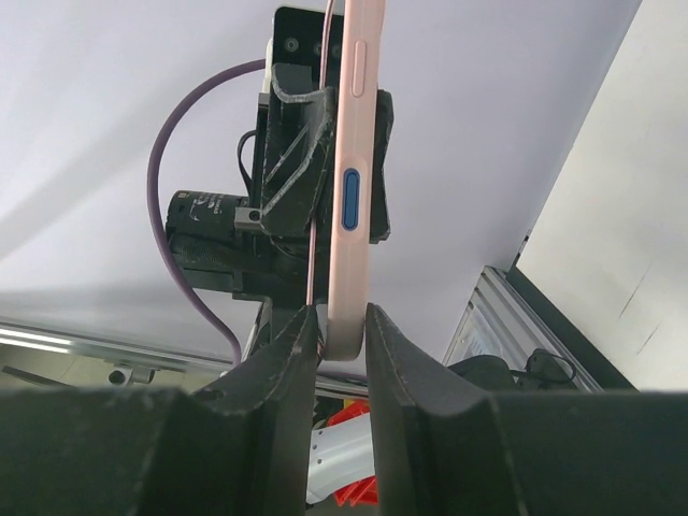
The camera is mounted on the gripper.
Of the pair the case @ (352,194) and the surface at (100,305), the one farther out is the surface at (100,305).
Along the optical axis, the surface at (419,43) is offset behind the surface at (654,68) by 5 inches.
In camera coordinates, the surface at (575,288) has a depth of 20 inches.
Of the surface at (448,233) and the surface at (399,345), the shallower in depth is the surface at (399,345).
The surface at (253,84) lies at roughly 22 inches from the camera.
